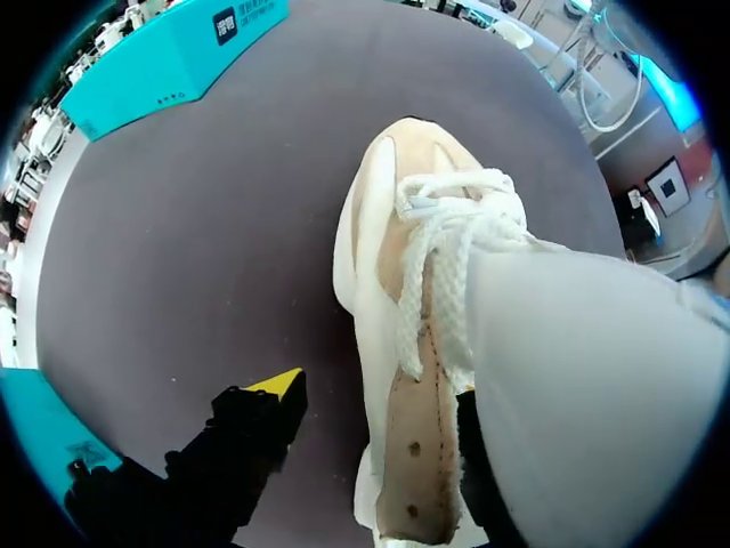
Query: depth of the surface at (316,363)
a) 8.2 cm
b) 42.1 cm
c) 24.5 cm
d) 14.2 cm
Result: d) 14.2 cm
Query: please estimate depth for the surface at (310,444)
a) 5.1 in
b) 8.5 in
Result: a) 5.1 in
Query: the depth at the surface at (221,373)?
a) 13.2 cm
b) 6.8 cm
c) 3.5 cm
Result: a) 13.2 cm
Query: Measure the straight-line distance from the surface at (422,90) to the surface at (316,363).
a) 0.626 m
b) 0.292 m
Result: b) 0.292 m
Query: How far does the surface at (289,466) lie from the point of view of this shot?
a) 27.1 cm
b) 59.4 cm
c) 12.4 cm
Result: c) 12.4 cm
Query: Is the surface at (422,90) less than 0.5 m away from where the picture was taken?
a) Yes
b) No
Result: a) Yes
